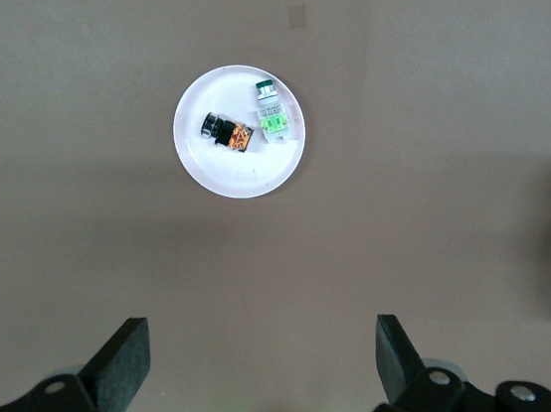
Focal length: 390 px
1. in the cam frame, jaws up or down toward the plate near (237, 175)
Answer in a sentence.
As shown by the wrist cam, the gripper reaches the plate near (237, 175) in aim by moving up.
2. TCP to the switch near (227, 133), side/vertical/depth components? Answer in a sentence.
Measured from the fingertips in the gripper frame, the switch near (227, 133) lies 7.5 cm to the left, 9.2 cm up and 37.1 cm forward.
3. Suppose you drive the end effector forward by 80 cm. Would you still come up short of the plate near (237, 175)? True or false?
False.
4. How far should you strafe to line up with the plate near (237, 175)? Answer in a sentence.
Relative to the jaws, the side-to-side position of the plate near (237, 175) is 6.7 cm to the left.
